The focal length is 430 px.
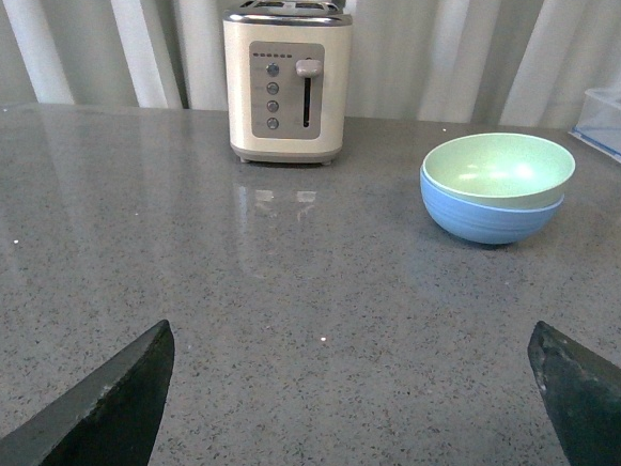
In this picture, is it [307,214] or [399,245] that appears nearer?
[399,245]

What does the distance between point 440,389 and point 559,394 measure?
7.65 inches

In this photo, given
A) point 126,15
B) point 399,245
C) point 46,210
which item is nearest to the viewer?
point 399,245

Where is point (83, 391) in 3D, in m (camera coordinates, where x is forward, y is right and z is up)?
(0.072, -0.039, -0.028)

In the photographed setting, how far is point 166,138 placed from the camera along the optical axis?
656 millimetres

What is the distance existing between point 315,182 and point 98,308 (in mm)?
299

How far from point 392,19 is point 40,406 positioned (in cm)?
70.9

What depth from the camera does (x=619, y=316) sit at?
0.338m

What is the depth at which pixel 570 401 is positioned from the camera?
85 mm

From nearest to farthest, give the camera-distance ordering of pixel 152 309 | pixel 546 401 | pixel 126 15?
pixel 546 401
pixel 152 309
pixel 126 15

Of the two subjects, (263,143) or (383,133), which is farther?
(383,133)

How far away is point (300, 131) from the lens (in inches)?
20.93

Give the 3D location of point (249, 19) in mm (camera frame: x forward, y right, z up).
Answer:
(469, -66, 232)

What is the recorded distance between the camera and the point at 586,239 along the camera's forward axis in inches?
17.31

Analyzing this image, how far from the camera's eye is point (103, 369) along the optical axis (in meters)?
0.079

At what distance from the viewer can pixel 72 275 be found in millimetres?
352

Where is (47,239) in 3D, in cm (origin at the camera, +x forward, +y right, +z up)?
(39.7, -24.8, -0.6)

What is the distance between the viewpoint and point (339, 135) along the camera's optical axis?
55.6cm

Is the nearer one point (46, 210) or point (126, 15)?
point (46, 210)

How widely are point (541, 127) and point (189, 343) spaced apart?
761 millimetres

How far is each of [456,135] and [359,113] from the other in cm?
17.5

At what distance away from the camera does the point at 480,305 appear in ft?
1.125

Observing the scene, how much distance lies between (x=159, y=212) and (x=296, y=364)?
0.255 metres
